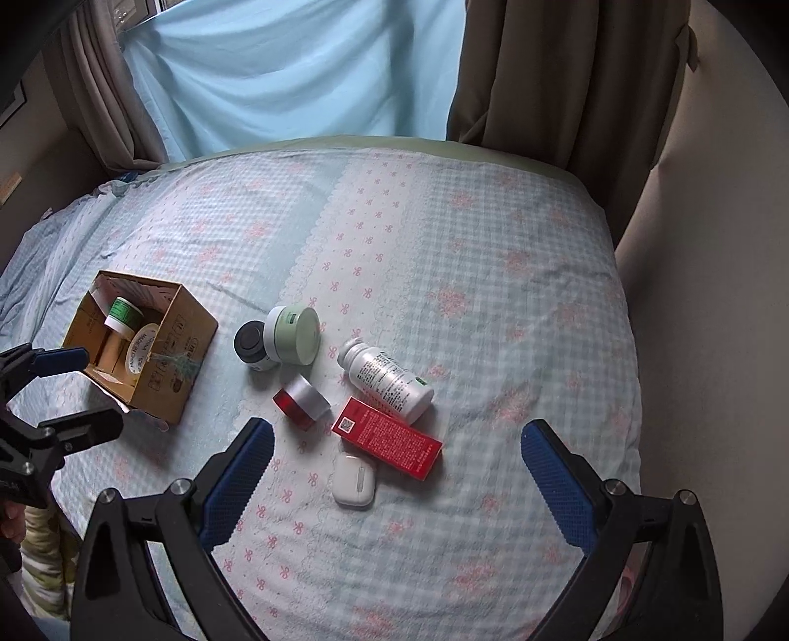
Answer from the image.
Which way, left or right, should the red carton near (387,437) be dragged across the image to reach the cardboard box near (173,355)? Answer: left
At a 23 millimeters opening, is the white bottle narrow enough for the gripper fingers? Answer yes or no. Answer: No
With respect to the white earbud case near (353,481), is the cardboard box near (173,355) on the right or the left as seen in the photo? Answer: left
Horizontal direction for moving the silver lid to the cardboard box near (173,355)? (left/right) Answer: left
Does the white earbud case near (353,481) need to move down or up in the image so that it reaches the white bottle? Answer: up
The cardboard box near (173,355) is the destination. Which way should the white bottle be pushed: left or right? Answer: left
